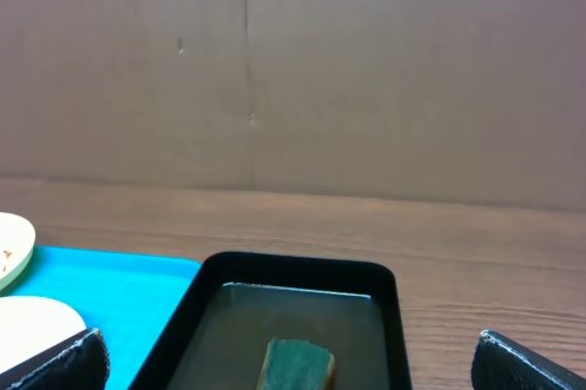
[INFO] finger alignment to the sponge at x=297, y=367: 1 cm to the right, then 15 cm down
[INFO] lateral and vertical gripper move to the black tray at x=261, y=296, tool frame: 3 cm to the left, then 17 cm down
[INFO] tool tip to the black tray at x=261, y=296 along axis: 25 cm
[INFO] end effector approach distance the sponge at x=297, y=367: 14 cm
